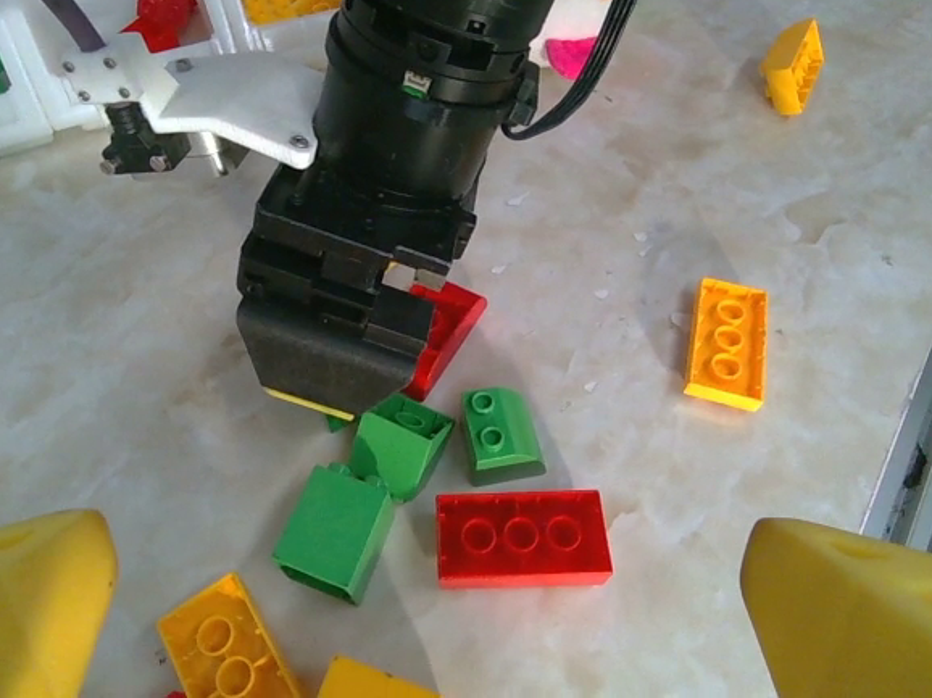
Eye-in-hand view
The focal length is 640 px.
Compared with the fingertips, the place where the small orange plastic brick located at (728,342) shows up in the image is higher.
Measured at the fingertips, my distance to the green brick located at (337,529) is 0.149 m.
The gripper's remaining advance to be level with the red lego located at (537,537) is 0.108 m.
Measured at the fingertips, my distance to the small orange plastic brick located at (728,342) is 0.253 m.
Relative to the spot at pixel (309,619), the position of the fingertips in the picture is higher.
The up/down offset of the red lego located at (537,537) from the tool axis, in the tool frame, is 0.107 m down.
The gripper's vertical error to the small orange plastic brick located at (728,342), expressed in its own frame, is 0.071 m down.
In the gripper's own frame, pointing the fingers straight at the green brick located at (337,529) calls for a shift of 0.032 m left and 0.101 m down.
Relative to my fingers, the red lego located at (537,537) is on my right.
